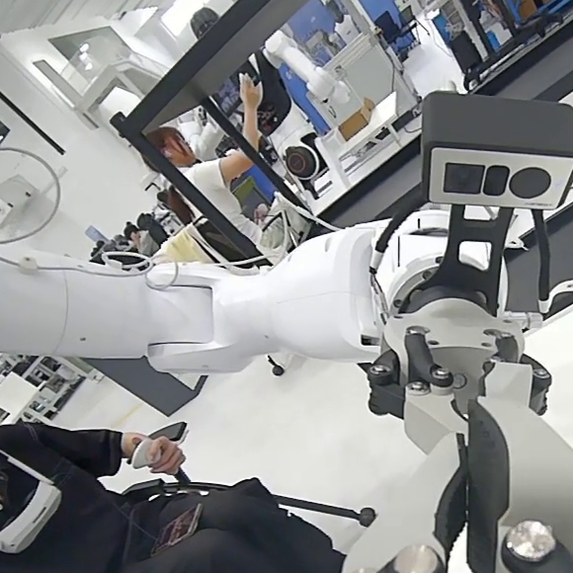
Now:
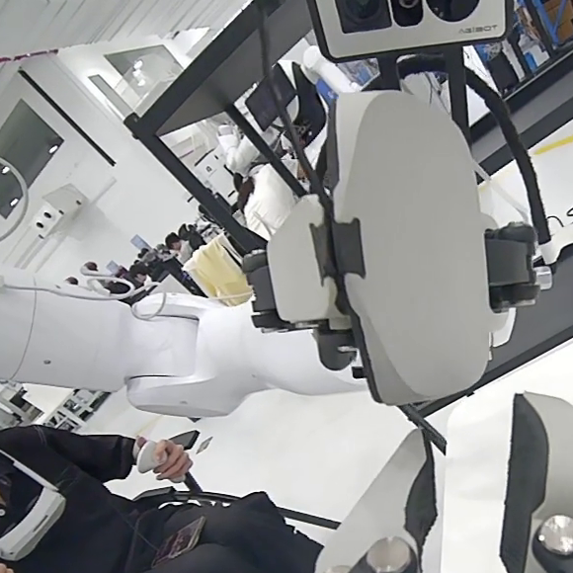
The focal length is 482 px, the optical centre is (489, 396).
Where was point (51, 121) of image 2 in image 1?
out of view
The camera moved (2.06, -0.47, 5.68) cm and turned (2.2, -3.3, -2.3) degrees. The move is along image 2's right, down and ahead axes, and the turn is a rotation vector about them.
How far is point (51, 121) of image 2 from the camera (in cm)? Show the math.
Same point in image 1: out of view, so can't triangulate
Depth by eye ≈ 367.0 cm
